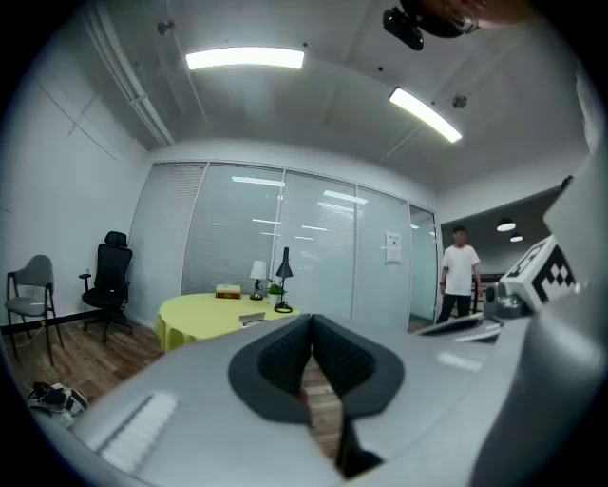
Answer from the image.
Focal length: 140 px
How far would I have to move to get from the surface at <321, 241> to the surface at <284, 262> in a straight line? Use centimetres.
78.4 cm
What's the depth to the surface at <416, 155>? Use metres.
2.529 m
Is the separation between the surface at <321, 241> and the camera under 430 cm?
Yes
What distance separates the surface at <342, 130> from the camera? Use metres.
2.230 m
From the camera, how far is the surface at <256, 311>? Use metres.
0.959 m
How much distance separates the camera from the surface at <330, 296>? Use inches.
68.3 in
